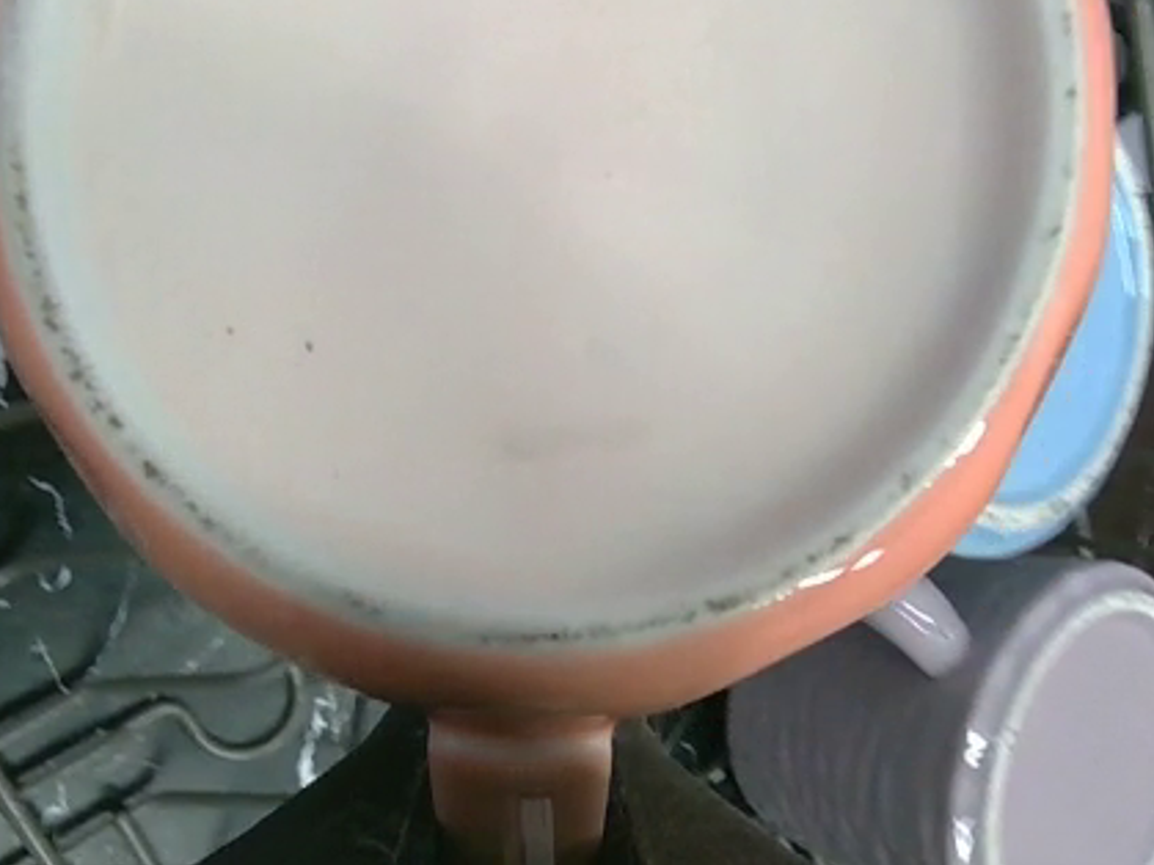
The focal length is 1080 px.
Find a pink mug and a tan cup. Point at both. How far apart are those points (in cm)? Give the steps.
Pink mug: pixel (397, 202), depth ≈ 8.3 cm
Tan cup: pixel (524, 709), depth ≈ 8.5 cm
Offset across the image ≈ 4.1 cm
Depth offset = 8.5 - 8.3 = 0.2 cm
Straight-line distance = √(offset across the image² + depth offset²) = √(4.1² + 0.2²) = 4.1 cm
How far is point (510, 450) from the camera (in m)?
0.082
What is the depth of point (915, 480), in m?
0.082
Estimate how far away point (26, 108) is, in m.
0.082
